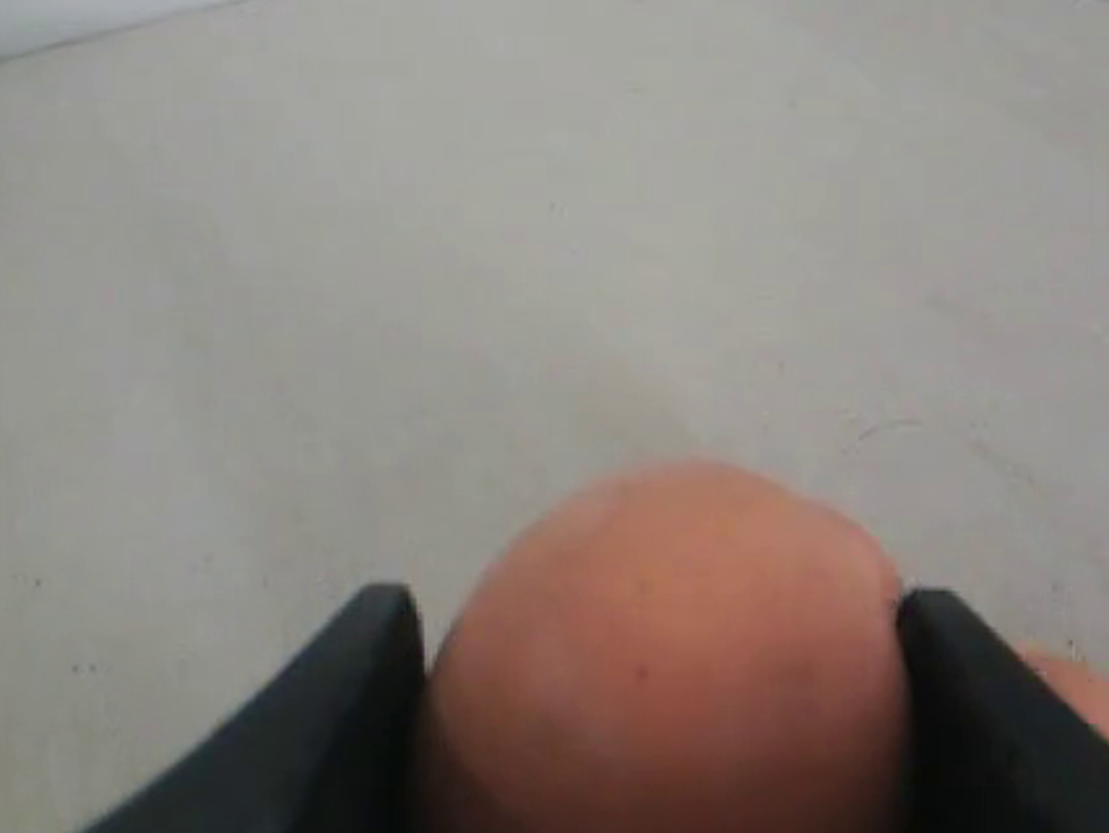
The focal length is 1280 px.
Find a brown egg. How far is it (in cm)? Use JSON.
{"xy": [662, 735], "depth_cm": 8.9}
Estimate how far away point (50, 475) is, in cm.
33.2
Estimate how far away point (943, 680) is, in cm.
10.0
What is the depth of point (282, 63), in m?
0.53
